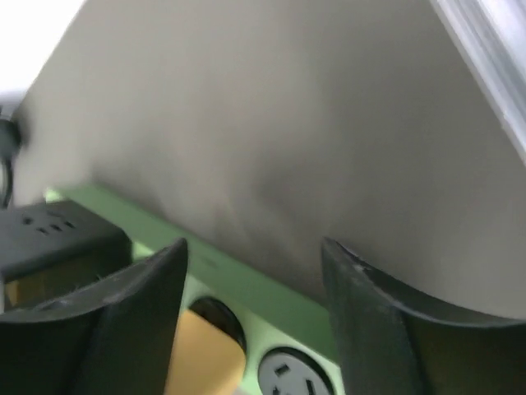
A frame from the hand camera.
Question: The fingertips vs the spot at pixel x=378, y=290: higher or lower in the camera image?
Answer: Higher.

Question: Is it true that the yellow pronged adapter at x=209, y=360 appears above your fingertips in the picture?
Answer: No.

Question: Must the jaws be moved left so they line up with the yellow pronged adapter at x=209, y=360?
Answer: Yes.

